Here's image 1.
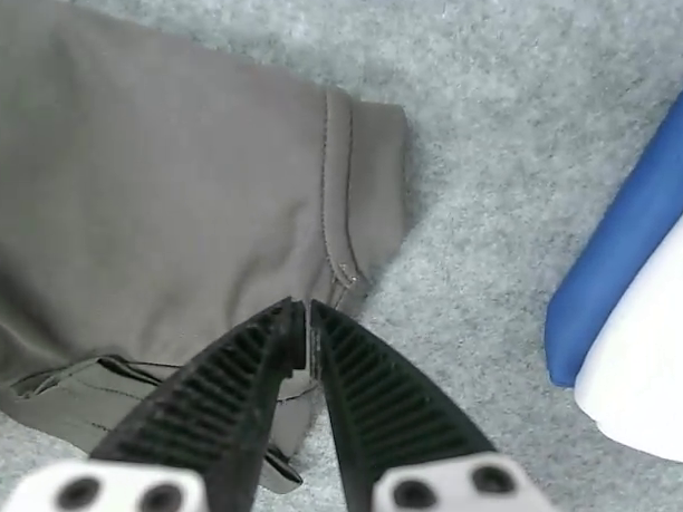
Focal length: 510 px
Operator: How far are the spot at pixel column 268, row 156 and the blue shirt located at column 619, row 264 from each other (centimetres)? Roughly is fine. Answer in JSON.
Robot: {"estimate_cm": 12}
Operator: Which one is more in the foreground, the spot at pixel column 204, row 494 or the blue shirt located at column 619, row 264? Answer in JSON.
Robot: {"estimate": "spot at pixel column 204, row 494"}
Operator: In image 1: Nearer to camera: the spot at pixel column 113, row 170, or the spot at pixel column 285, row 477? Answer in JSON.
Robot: {"estimate": "spot at pixel column 113, row 170"}
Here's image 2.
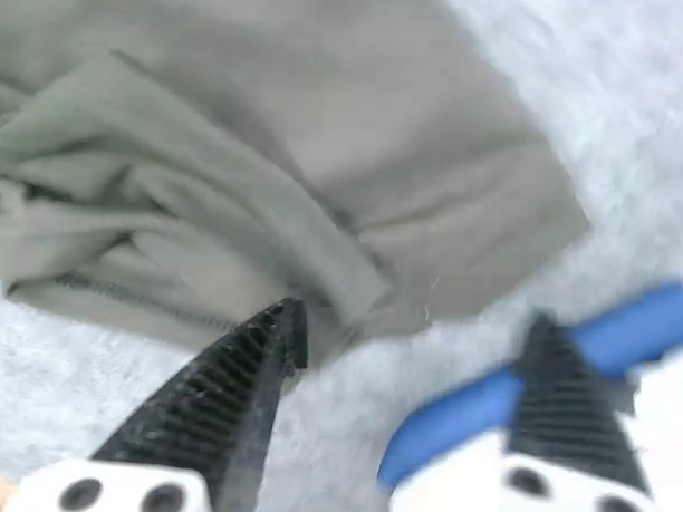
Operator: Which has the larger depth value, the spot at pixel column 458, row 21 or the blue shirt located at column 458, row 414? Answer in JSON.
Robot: {"estimate": "blue shirt located at column 458, row 414"}
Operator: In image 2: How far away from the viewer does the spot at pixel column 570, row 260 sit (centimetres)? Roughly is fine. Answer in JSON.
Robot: {"estimate_cm": 20}
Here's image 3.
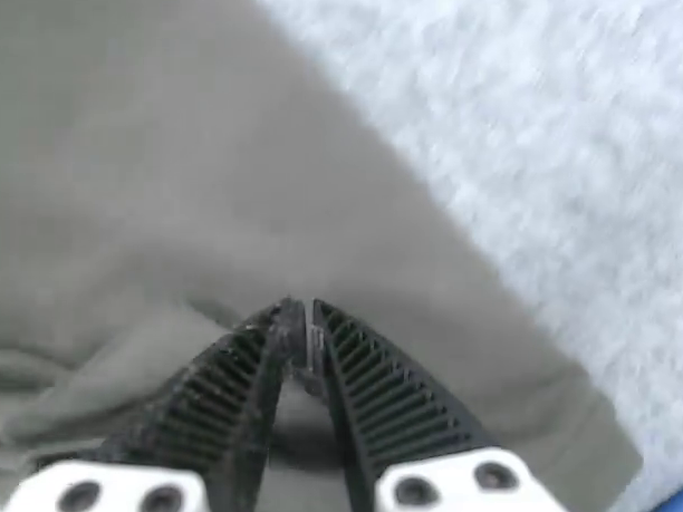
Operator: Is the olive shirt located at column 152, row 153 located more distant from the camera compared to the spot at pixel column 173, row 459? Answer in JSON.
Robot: {"estimate": true}
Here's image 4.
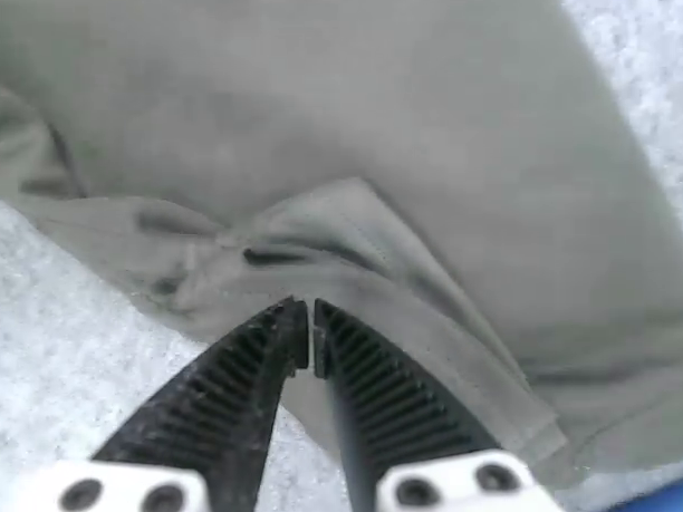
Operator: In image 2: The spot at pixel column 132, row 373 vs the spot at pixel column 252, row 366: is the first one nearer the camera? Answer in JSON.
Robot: {"estimate": false}
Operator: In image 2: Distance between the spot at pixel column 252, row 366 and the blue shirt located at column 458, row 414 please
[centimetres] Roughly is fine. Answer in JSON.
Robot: {"estimate_cm": 12}
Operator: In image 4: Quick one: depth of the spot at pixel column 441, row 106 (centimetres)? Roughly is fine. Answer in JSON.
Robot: {"estimate_cm": 14}
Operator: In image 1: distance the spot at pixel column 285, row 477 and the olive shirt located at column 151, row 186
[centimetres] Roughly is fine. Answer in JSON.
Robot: {"estimate_cm": 15}
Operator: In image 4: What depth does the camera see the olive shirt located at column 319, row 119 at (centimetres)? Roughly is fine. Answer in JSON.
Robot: {"estimate_cm": 14}
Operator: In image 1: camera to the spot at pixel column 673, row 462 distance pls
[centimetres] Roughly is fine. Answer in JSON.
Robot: {"estimate_cm": 24}
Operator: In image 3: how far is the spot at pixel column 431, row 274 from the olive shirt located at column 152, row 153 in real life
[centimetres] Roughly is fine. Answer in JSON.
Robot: {"estimate_cm": 9}
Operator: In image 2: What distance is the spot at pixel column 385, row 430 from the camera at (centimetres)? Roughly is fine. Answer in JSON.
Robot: {"estimate_cm": 23}
